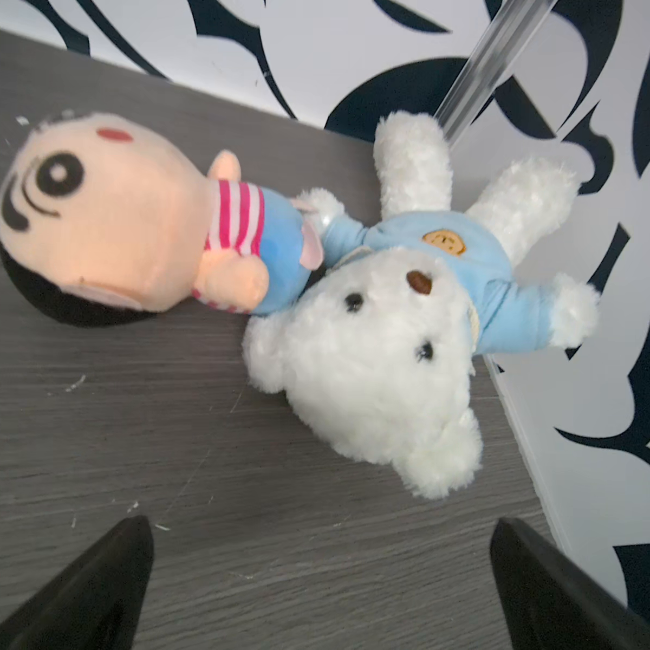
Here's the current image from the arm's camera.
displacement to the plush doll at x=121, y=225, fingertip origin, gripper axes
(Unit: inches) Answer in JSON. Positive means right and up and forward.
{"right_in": -3.6, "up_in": 2.1, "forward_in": 3.8}
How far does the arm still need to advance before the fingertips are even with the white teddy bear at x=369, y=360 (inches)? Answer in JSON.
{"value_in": 3.8}
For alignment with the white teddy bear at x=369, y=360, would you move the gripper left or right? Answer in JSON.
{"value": "right"}
